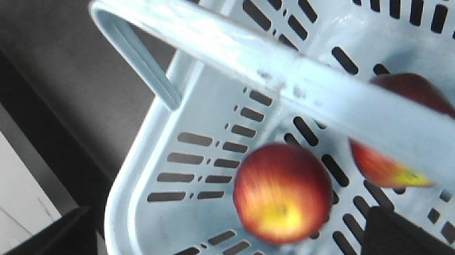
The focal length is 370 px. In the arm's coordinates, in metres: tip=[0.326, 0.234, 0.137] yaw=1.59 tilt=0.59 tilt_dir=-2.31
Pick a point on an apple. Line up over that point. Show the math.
Apple: pixel (283, 186)
Going straight down, the gripper lands at: (336, 189)
Gap right in the image ~ -0.032 m
Gap up in the image ~ 0.002 m
Image right, in the arm's axes = (cos(yaw), sin(yaw)) = (cos(1.59), sin(1.59)) = (-0.019, 1.000)
Image up, in the arm's axes = (-sin(yaw), cos(yaw)) = (-1.000, -0.019)
Move = gap right * image right + gap up * image up = -0.032 * (-0.019, 1.000) + 0.002 * (-1.000, -0.019) = (-0.001, -0.032) m
Target = tip + move = (0.326, 0.234) + (-0.001, -0.032) = (0.325, 0.202) m
Length of the move = sqrt((-0.001)**2 + (-0.032)**2) = 0.032 m
Lined up before the move (within 0.02 m)? 0.032 >= 0.02, so no
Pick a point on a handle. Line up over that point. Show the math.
Handle: pixel (421, 138)
Going straight down, the gripper lands at: (336, 189)
Gap right in the image ~ 0.053 m
Gap up in the image ~ 0.031 m
Image right, in the arm's axes = (cos(yaw), sin(yaw)) = (cos(1.59), sin(1.59)) = (-0.019, 1.000)
Image up, in the arm's axes = (-sin(yaw), cos(yaw)) = (-1.000, -0.019)
Move = gap right * image right + gap up * image up = 0.053 * (-0.019, 1.000) + 0.031 * (-1.000, -0.019) = (-0.032, 0.052) m
Target = tip + move = (0.326, 0.234) + (-0.032, 0.052) = (0.294, 0.286) m
Length of the move = sqrt((-0.032)**2 + 0.052**2) = 0.061 m
Lined up before the move (within 0.02 m)? 0.061 >= 0.02, so no
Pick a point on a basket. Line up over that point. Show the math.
Basket: pixel (183, 253)
Going straight down, the gripper lands at: (336, 189)
Gap right in the image ~ -0.102 m
Gap up in the image ~ -0.051 m
Image right, in the arm's axes = (cos(yaw), sin(yaw)) = (cos(1.59), sin(1.59)) = (-0.019, 1.000)
Image up, in the arm's axes = (-sin(yaw), cos(yaw)) = (-1.000, -0.019)
Move = gap right * image right + gap up * image up = -0.102 * (-0.019, 1.000) + (-0.051) * (-1.000, -0.019) = (0.053, -0.101) m
Target = tip + move = (0.326, 0.234) + (0.053, -0.101) = (0.379, 0.133) m
Length of the move = sqrt(0.053**2 + (-0.101)**2) = 0.114 m
Lined up before the move (within 0.02 m)? 0.114 >= 0.02, so no
